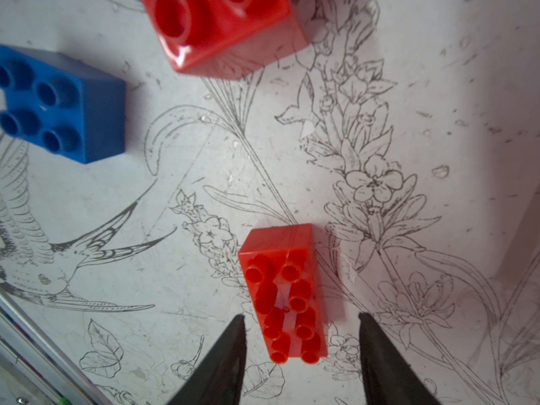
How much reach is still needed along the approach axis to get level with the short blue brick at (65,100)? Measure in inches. 0.9 in
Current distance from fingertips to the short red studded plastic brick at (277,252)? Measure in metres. 0.031 m
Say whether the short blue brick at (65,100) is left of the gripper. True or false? true
